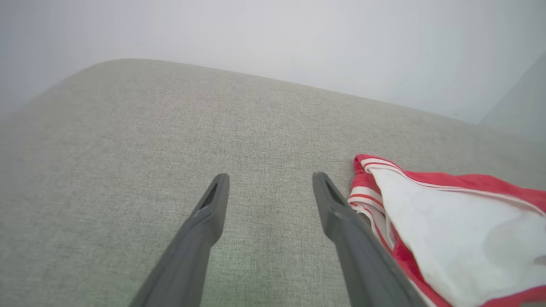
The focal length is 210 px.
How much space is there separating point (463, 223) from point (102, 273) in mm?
262

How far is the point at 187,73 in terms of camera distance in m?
0.355

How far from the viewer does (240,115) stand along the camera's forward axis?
27.1cm

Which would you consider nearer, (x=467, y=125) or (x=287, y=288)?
(x=287, y=288)

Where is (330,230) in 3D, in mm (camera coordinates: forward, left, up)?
(81, -23, -33)

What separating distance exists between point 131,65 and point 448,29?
2.293ft

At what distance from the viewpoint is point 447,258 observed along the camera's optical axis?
139 millimetres

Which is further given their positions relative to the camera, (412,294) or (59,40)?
(59,40)

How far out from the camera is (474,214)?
0.167 metres

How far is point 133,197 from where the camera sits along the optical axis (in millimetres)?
167

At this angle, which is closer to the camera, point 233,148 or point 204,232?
point 204,232

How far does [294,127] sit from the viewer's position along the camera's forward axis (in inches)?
10.50

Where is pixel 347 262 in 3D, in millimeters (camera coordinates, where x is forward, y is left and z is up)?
(68, -25, -38)

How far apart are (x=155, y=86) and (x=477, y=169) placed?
457 mm

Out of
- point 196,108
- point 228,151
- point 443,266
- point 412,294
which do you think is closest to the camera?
point 412,294

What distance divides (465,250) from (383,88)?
0.539 meters

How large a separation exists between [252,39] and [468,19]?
0.520 metres

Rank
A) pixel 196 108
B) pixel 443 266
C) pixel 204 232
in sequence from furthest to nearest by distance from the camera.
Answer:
1. pixel 196 108
2. pixel 443 266
3. pixel 204 232

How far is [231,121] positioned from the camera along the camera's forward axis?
25.8cm

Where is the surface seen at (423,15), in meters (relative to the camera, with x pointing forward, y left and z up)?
(0.472, -0.354, 0.297)

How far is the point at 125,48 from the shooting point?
0.517 metres

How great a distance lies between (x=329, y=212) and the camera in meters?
0.079

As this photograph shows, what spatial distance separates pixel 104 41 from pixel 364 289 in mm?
688
